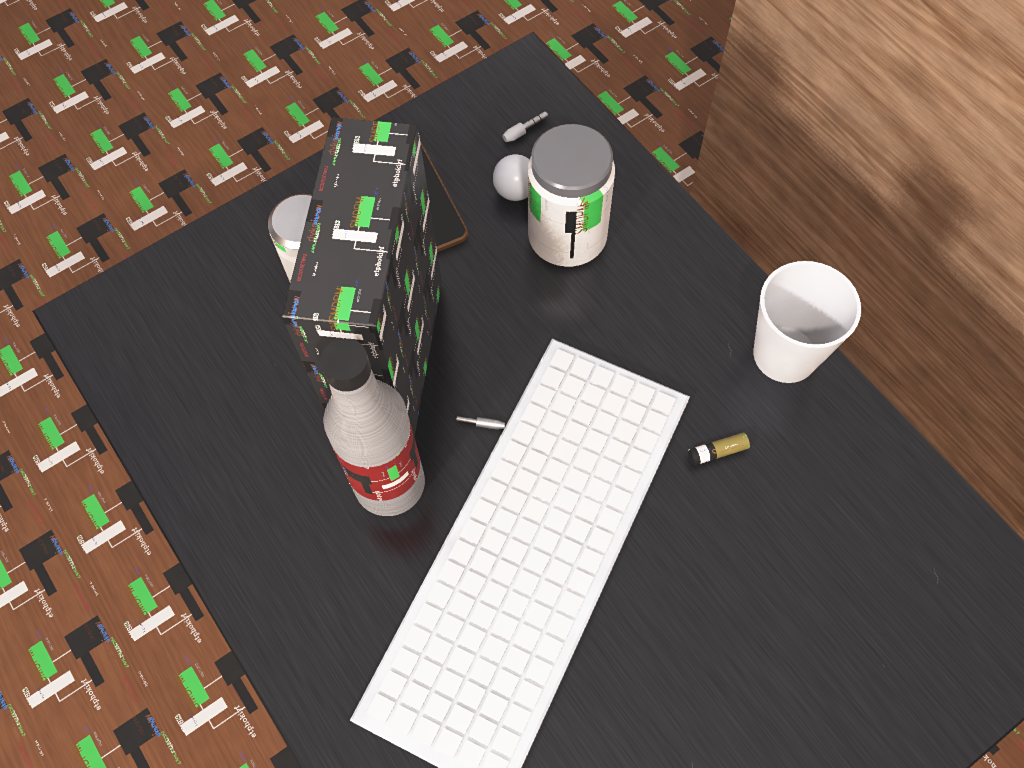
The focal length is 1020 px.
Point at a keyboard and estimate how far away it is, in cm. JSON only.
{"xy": [522, 566], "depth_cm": 81.4}
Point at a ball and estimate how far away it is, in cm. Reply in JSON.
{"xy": [512, 177], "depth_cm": 94.5}
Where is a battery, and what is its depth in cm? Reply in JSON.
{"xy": [718, 448], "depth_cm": 85.4}
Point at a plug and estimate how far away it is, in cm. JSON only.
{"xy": [522, 128], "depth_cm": 100.3}
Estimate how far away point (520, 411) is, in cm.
87.1
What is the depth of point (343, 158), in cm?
72.9
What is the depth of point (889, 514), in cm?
84.1
